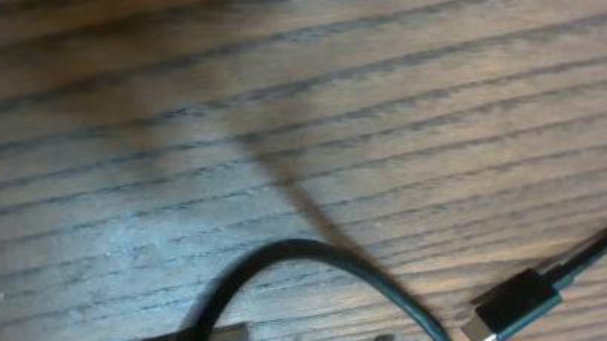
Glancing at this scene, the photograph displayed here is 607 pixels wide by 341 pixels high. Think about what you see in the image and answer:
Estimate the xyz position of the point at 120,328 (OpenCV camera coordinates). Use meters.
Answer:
(-0.048, 0.041, 0.122)

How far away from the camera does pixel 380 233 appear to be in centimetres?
12.8

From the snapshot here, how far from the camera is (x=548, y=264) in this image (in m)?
0.152

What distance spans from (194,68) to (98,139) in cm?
2.5

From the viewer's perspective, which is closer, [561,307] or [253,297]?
[253,297]

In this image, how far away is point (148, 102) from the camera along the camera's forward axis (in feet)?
0.315

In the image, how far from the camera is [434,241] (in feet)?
0.441

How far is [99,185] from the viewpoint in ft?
0.333

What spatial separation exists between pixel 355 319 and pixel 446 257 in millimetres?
32

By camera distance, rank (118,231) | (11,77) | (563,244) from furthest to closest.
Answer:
(563,244) > (118,231) > (11,77)

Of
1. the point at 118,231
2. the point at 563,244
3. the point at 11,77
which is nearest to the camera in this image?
the point at 11,77

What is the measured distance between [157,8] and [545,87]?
91 millimetres

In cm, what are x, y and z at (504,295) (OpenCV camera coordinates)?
(6.3, 3.9, 15.0)

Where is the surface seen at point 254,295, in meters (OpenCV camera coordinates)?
(-0.013, 0.034, 0.128)

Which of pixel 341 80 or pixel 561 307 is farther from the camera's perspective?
pixel 561 307

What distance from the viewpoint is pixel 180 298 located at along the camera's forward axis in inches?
4.80

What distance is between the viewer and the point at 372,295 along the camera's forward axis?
0.456ft

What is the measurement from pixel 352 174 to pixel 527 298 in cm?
7.5

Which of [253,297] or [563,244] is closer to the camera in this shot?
[253,297]

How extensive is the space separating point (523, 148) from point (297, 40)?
0.222ft

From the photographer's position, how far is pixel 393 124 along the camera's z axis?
0.371 ft

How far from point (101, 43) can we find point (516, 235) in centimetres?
12.1

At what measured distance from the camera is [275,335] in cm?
13.7
